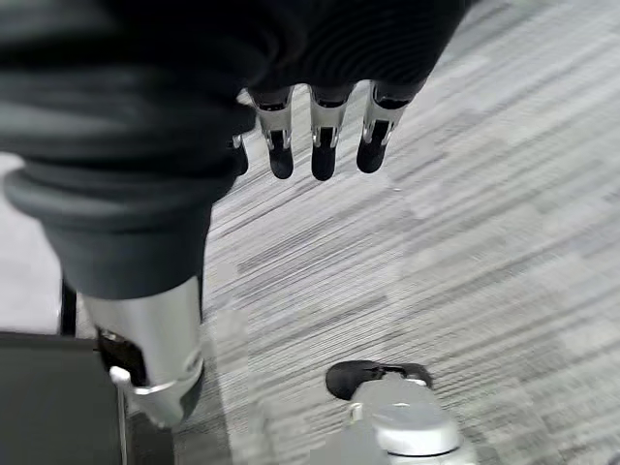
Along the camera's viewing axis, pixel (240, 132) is 75 millimeters out.
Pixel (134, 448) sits 454 millimeters from the camera.
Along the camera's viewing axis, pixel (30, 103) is 46 millimeters out.
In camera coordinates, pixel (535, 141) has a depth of 600 millimeters.
